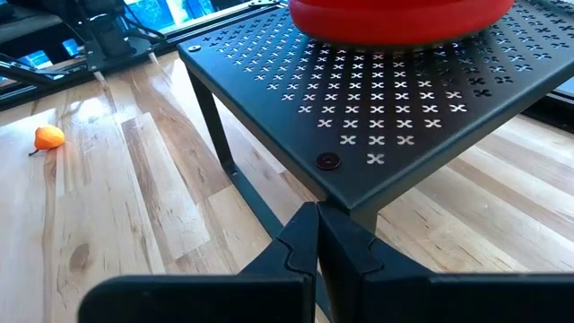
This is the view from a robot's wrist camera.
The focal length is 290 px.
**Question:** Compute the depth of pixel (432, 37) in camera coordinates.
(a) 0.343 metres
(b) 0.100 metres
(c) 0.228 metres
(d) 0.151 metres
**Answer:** d

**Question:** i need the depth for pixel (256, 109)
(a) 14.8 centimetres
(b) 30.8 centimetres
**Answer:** a

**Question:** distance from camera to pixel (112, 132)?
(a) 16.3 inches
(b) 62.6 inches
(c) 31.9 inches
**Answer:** a

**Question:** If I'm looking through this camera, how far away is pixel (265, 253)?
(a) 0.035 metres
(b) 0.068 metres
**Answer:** b

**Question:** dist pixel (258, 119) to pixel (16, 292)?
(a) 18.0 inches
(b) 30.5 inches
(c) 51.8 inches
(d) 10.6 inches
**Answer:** d

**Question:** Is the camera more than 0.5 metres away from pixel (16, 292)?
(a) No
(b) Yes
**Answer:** a

